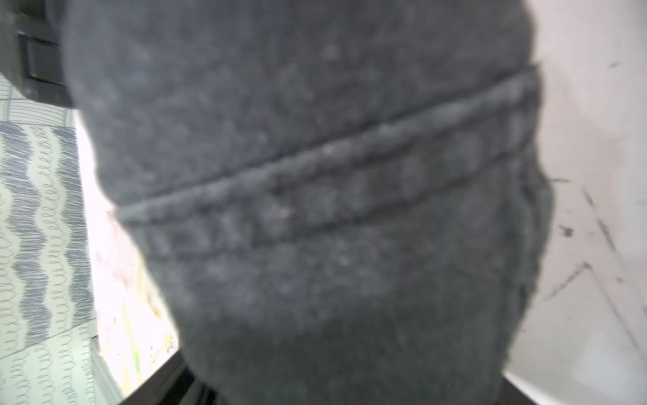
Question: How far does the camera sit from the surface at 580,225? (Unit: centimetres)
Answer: Looks like 7.4 centimetres.

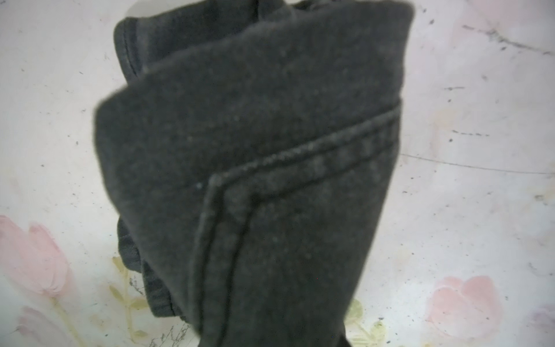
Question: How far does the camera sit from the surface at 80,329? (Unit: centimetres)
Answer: Looks like 25.4 centimetres.

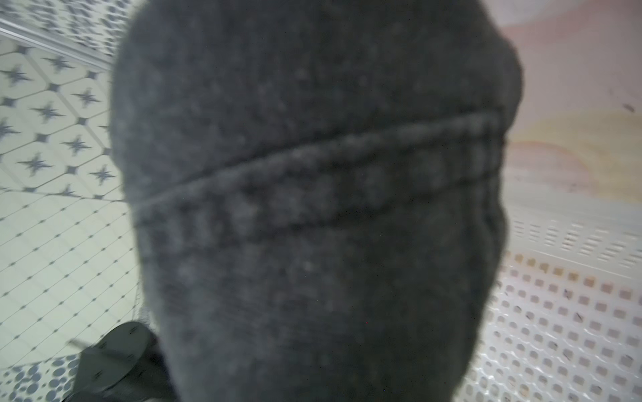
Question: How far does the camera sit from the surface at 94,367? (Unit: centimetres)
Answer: Looks like 22.5 centimetres.

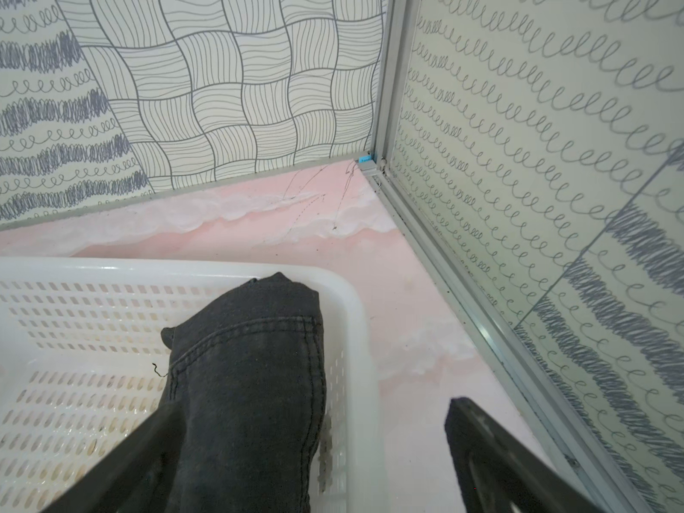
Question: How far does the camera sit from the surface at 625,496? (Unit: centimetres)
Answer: Looks like 24.6 centimetres.

